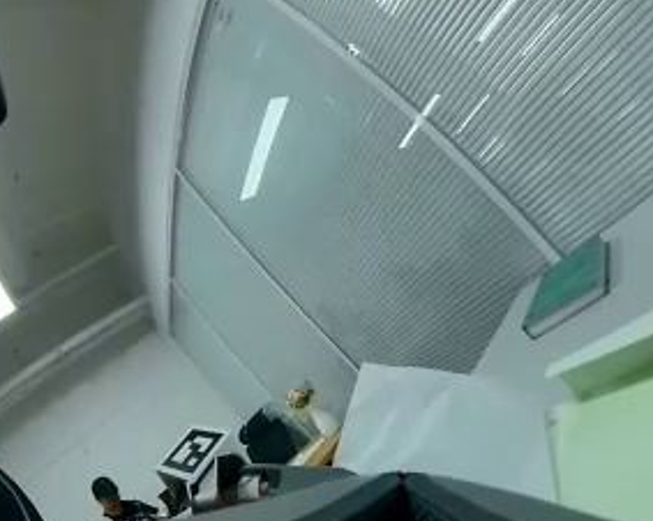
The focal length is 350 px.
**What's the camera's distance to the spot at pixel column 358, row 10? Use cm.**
About 91.0 centimeters.

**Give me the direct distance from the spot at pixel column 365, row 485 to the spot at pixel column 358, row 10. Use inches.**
About 44.7 inches.

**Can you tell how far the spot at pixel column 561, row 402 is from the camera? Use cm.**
About 31.7 centimeters.

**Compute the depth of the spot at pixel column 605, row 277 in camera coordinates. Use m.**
About 0.446 meters.

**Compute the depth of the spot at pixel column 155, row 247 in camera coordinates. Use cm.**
About 260.4 centimeters.

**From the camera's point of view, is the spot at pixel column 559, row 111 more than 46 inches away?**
No.

